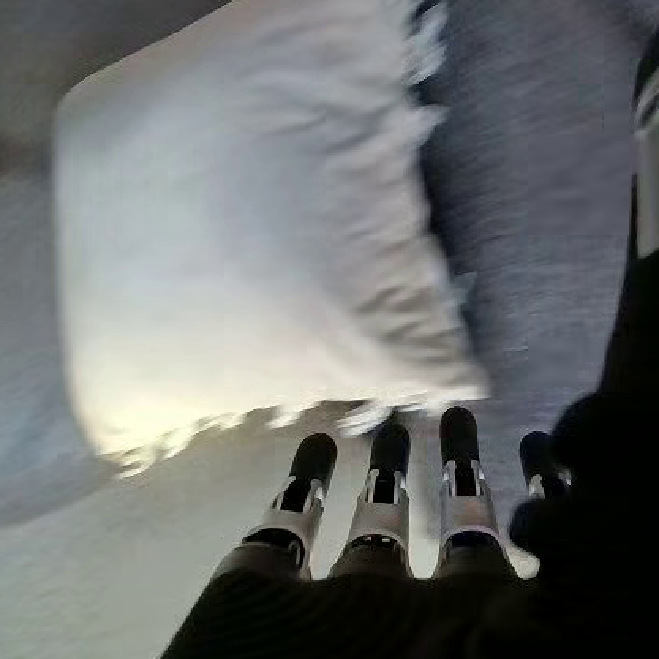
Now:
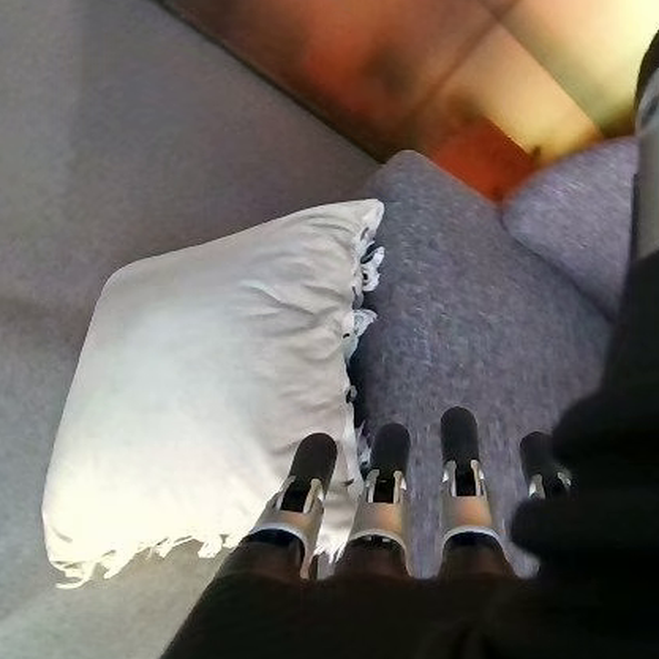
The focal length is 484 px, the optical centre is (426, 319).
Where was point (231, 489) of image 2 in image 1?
[312, 359]
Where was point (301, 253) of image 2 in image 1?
[330, 22]
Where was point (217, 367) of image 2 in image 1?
[254, 207]
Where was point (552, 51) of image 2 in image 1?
out of view
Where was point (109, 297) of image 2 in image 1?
[69, 131]
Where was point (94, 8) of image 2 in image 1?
out of view
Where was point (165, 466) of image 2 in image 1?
[217, 341]
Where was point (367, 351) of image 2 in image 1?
[438, 166]
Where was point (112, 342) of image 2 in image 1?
[95, 190]
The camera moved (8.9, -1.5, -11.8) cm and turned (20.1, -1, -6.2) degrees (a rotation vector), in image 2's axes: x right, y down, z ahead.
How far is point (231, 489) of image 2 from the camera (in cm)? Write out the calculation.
Match in image 1: (312, 359)
Lens distortion: small
Corrected for the turn = (312, 359) rotated by (-20.1, 1, 6.2) degrees = (297, 528)
Disparity in x = 297 − 231 = 66 px
Pixels from centre = 297 − 426 = -129 px
Depth = (focal length × move right − pixels from centre × move ahead) ÷ disparity = (484 × 8.9 − (-129) × (-11.8)) ÷ 66 = (4307.6 − 1522.2) ÷ 66 = 2785.4 ÷ 66 = 42.2 cm
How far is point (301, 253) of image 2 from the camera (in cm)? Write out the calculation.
Match in image 1: (330, 22)
Lens distortion: small
Corrected for the turn = (330, 22) rotated by (-20.1, 1, 6.2) degrees = (371, 215)
Disparity in x = 371 − 301 = 70 px
Pixels from centre = 371 − 426 = -55 px
Depth = (focal length × move right − pixels from centre × move ahead) ÷ disparity = (484 × 8.9 − (-55) × (-11.8)) ÷ 70 = (4307.6 − 649) ÷ 70 = 3658.6 ÷ 70 = 52.3 cm
